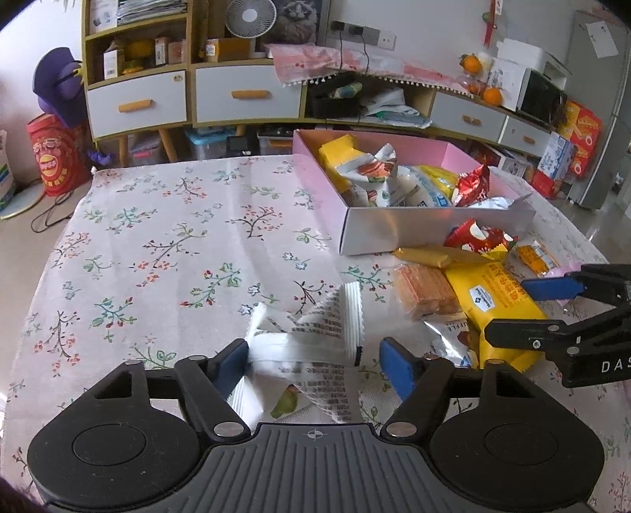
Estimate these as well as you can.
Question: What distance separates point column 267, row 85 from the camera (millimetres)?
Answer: 832

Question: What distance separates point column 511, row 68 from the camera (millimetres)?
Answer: 959

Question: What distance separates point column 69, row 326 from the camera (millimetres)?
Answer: 162

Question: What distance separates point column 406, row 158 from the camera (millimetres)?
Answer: 405

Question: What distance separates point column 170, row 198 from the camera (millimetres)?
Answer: 290

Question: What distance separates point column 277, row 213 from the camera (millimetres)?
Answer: 286

